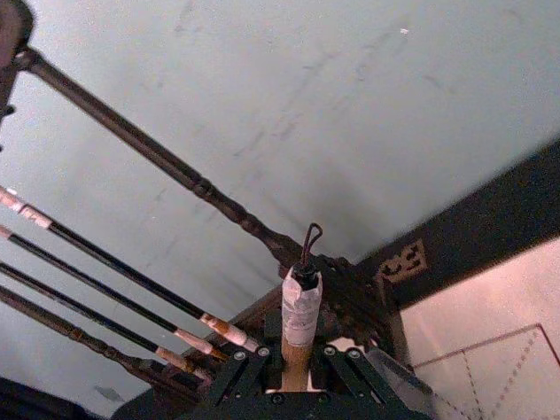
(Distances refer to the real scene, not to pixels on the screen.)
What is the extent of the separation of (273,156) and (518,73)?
0.21 metres

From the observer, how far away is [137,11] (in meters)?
0.27

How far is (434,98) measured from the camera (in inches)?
11.22

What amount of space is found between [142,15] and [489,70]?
27.5cm

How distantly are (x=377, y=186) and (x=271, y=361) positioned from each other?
24.1 cm

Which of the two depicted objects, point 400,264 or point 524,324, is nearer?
point 524,324

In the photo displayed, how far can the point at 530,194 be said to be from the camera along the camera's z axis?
0.28m

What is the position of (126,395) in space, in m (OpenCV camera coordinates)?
(-0.347, 0.419, 0.779)

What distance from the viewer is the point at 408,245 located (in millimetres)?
356

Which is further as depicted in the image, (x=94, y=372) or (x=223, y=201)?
(x=94, y=372)

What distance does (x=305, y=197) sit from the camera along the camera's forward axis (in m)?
0.36

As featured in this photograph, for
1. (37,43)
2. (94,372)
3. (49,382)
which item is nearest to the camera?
(37,43)

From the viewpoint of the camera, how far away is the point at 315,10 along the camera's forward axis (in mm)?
257

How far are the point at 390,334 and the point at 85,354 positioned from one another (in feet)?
2.12

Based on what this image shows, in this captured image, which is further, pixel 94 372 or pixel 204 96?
pixel 94 372

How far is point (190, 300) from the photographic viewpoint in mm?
511

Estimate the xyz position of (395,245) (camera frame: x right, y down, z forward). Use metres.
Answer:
(0.123, 0.038, 0.372)

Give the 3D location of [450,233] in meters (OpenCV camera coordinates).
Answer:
(0.155, 0.021, 0.317)

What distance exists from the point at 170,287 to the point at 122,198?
0.524 ft

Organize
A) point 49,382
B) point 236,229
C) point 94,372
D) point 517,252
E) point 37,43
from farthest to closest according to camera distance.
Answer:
point 49,382
point 94,372
point 236,229
point 37,43
point 517,252

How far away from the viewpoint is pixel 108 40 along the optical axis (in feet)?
0.95

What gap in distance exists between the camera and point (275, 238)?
24.7 centimetres

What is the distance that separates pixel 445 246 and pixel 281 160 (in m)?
0.17
